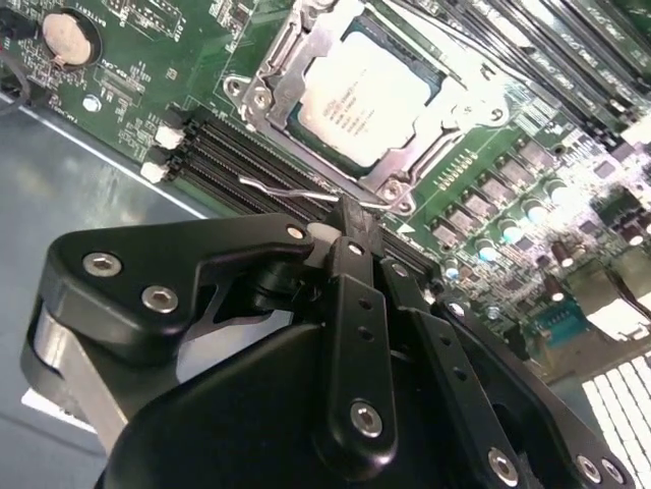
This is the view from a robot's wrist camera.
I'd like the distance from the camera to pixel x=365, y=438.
6.1 cm
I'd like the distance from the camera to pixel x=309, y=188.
19.5 cm
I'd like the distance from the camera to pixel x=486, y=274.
21.3 cm
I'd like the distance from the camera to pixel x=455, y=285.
22.0 cm
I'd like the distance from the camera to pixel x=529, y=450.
8.9 cm
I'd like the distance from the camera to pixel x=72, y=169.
18.0 cm
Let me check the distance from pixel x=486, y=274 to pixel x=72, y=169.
20.8 cm
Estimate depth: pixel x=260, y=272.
10.7 cm
